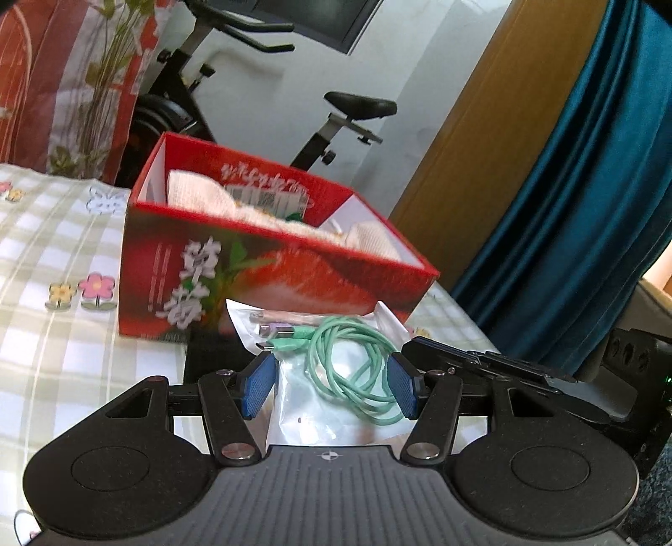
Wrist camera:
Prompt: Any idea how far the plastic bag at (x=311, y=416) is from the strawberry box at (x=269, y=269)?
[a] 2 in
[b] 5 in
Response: b

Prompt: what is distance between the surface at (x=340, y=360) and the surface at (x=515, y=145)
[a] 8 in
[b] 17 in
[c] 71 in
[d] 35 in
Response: d

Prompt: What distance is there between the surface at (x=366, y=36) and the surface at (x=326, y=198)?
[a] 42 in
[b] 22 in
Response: a

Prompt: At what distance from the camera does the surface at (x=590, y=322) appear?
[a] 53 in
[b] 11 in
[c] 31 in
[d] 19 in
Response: d

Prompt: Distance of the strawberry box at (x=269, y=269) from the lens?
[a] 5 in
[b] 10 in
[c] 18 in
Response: b

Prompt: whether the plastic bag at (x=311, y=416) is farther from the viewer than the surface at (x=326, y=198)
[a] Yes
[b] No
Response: b

